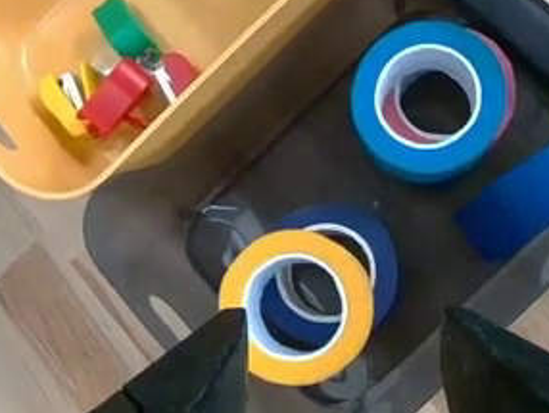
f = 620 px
Would a small pan to the right move the blue roll at [421, 48] closer to the edge of the picture?
Answer: no
To approach the blue roll at [421, 48] from the side away from the yellow tape roll at [279, 365], do I come in from the left or right, in the camera view?
Answer: right
